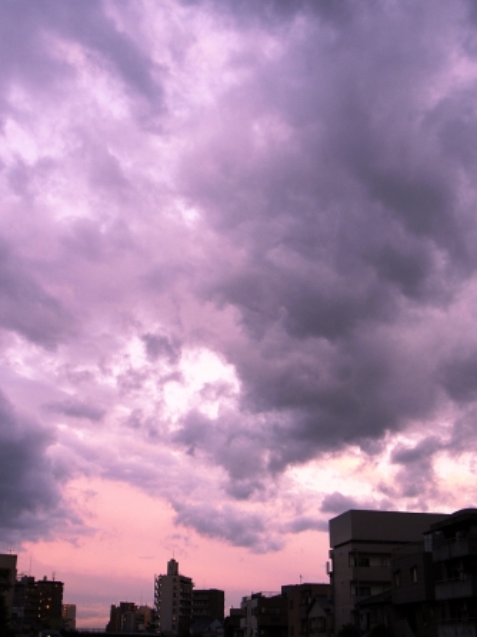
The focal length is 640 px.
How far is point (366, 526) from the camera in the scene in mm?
61805

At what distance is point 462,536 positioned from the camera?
118 ft

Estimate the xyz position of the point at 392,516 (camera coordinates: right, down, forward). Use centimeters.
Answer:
(1583, 2038, 6362)

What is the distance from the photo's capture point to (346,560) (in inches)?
2393

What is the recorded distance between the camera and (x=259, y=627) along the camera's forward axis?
234 ft

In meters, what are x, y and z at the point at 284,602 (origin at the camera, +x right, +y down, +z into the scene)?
(5.55, 34.10, 74.11)

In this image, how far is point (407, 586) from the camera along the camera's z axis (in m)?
41.8

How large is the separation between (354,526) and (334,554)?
472cm

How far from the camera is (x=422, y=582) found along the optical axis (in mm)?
39840

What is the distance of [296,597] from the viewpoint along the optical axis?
69365mm

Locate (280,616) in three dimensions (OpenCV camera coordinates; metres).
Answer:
(4.93, 35.12, 72.56)

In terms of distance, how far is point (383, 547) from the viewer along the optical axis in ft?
201

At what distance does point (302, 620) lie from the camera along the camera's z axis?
66.5m
